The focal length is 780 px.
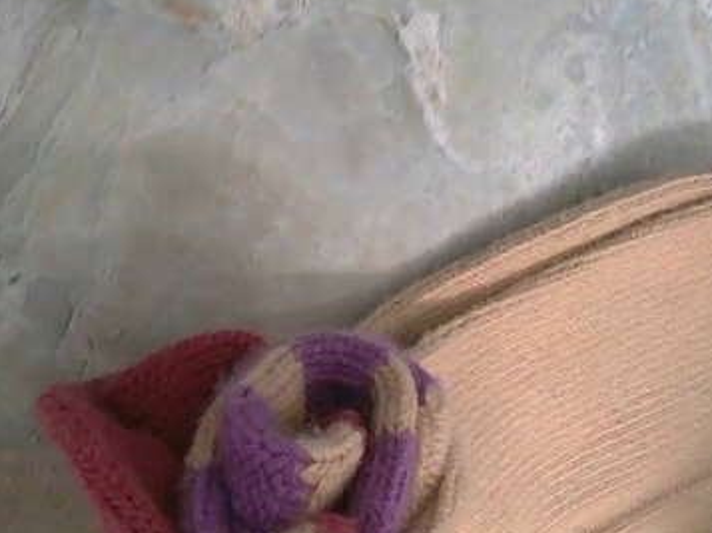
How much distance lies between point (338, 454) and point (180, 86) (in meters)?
0.056

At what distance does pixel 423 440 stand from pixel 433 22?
0.072 m

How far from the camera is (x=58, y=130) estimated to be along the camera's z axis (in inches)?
3.85

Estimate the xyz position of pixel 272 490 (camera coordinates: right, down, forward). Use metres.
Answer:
(-0.008, 0.021, 0.074)

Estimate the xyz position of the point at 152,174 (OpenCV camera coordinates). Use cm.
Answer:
(-2.8, -1.2, 10.5)

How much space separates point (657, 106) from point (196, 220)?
0.096 meters

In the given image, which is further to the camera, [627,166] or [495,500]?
[627,166]

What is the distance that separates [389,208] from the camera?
0.414ft

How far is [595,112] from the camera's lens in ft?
0.487

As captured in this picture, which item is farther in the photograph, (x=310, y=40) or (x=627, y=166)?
(x=627, y=166)

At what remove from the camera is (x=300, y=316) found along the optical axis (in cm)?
11.9

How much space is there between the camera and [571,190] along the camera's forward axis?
0.482 feet

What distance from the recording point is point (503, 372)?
0.129 meters

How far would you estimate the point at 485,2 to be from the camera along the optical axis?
0.435ft

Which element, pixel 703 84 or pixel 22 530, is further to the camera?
pixel 703 84

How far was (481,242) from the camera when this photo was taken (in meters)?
0.137

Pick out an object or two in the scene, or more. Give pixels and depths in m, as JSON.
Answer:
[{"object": "tight coil", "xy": [312, 462], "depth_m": 0.075}]

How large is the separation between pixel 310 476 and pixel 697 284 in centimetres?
10.0
